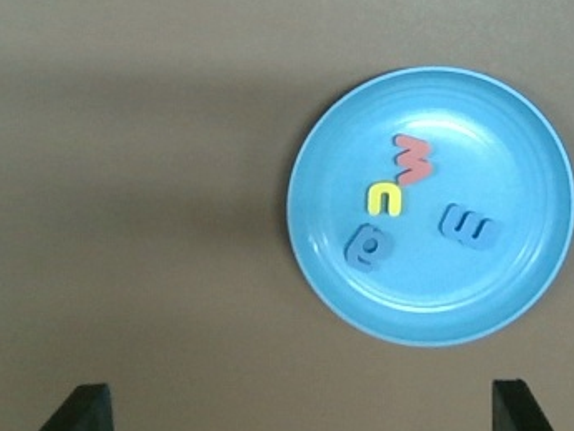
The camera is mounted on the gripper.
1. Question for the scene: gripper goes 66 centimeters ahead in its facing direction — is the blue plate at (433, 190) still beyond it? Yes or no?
no
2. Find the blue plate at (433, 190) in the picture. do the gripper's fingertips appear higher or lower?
lower
